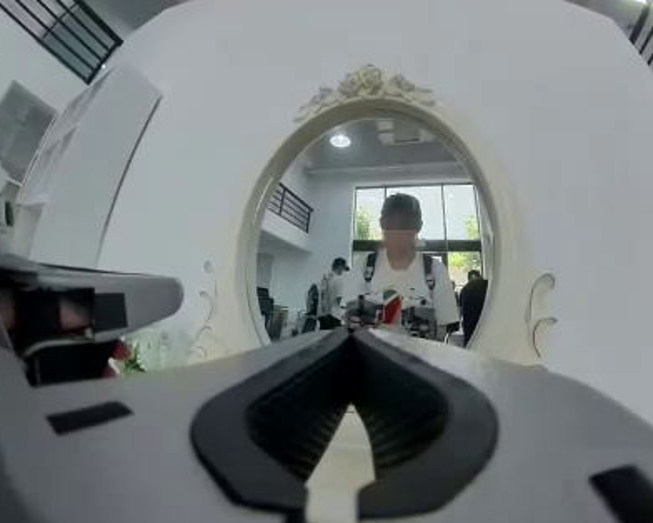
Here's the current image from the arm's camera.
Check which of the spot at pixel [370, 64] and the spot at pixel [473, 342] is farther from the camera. the spot at pixel [370, 64]
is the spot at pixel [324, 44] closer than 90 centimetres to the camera yes
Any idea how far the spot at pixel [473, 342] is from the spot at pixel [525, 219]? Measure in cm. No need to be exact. 21 centimetres
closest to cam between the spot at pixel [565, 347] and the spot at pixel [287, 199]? the spot at pixel [565, 347]
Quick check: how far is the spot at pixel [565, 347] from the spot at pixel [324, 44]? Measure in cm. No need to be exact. 91 centimetres
